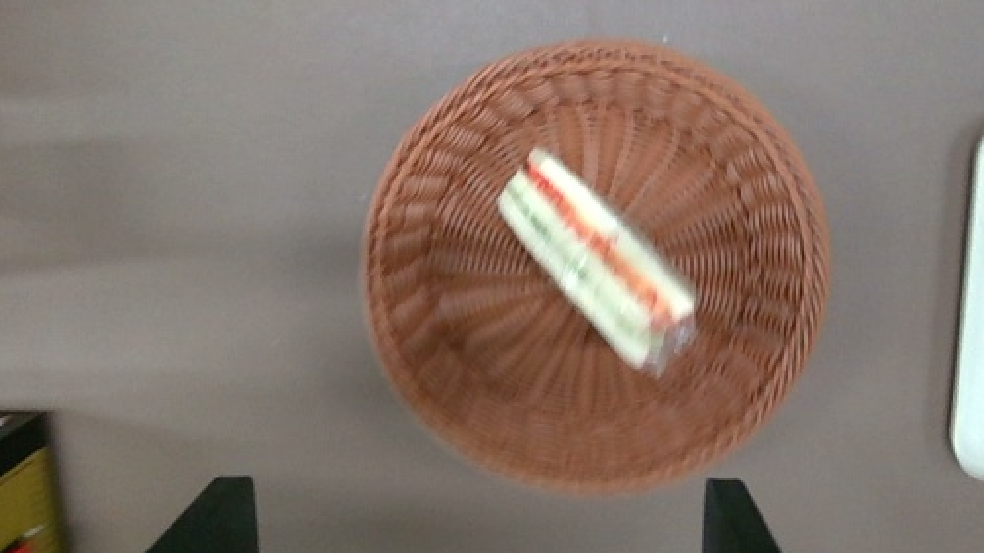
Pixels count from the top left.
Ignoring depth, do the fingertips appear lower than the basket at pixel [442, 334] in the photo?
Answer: Yes.
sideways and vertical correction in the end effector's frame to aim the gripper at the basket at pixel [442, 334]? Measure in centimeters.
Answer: Go 5 centimeters left and 7 centimeters down.
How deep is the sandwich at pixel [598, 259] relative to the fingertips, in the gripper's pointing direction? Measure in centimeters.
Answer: I'd say 27 centimeters.
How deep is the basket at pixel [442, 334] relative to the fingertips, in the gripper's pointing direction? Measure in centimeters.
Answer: I'd say 35 centimeters.
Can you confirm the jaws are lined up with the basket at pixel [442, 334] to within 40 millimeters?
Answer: No
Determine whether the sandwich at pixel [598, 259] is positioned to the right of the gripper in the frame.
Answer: Yes
